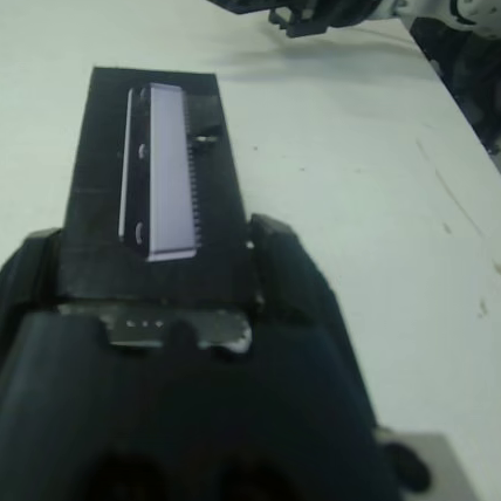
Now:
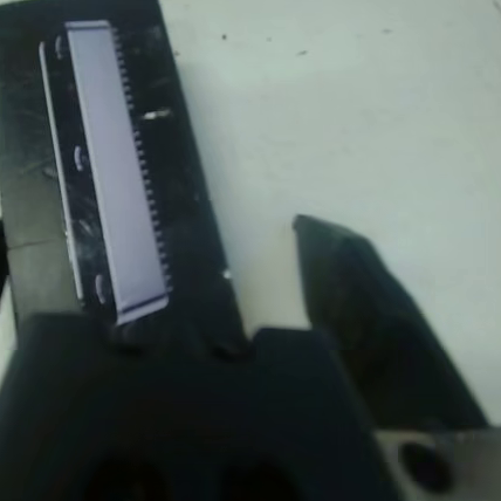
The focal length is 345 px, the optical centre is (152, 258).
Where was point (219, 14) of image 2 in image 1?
[253, 139]
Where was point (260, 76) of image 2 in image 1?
[271, 177]
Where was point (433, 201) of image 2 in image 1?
[372, 275]
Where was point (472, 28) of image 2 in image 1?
[415, 186]
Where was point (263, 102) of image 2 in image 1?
[271, 191]
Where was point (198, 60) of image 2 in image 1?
[235, 159]
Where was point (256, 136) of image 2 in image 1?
[263, 208]
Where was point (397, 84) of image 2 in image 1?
[358, 204]
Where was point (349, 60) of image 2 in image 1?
[329, 183]
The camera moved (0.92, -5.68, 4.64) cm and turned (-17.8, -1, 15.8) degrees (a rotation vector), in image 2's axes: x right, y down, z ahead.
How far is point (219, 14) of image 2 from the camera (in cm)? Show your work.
Same point in image 1: (253, 139)
Lens distortion: small
Corrected for the turn = (253, 139) rotated by (17.8, 1, -15.8) degrees = (220, -31)
Shift in y = -31 − 14 = -45 px
Pixels from centre = -31 − 258 = -289 px
Depth = (focal length × move down − pixels from centre × move ahead) / shift = (345 × (-5.68) − (-289) × 4.64) / (-45) = (-1959.6 − (-1340.96)) / (-45) = -618.64 / (-45) = 13.7 cm
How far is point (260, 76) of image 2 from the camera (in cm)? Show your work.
Same point in image 1: (271, 177)
Lens distortion: small
Corrected for the turn = (271, 177) rotated by (17.8, 1, -15.8) degrees = (249, 14)
Shift in y = 14 − 76 = -62 px
Pixels from centre = 14 − 258 = -244 px
Depth = (focal length × move down − pixels from centre × move ahead) / shift = (345 × (-5.68) − (-244) × 4.64) / (-62) = (-1959.6 − (-1132.16)) / (-62) = -827.44 / (-62) = 13.3 cm
